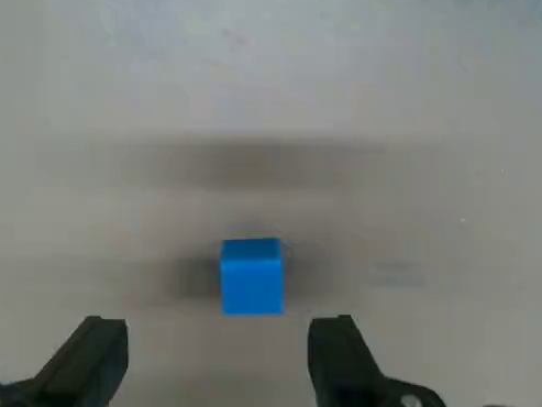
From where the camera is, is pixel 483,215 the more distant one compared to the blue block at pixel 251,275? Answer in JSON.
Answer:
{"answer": true}
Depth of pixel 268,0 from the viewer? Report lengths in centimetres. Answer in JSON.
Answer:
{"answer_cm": 23.7}
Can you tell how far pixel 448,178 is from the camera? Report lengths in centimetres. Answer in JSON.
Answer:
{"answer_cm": 27.1}
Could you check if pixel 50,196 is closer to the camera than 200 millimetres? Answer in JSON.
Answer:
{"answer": false}
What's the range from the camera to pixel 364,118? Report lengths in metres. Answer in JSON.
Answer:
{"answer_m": 0.258}
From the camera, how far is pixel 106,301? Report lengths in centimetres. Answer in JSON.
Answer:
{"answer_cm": 28.0}
